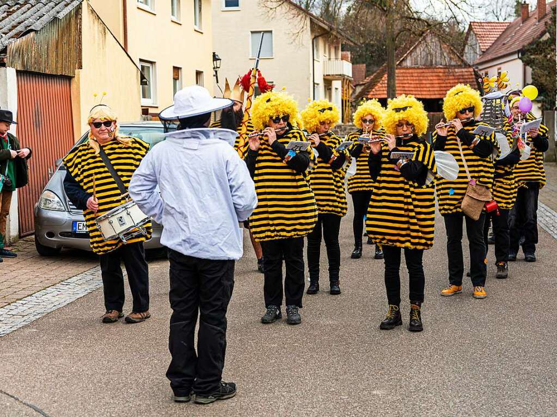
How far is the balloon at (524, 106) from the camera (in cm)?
959.4
